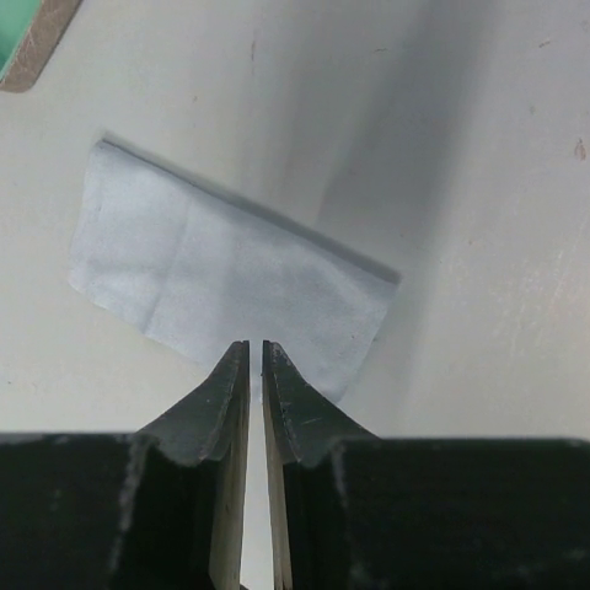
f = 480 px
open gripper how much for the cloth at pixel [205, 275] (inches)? Probably around 2.6 in.
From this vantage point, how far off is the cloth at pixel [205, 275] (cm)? Looks like 19.5 cm.
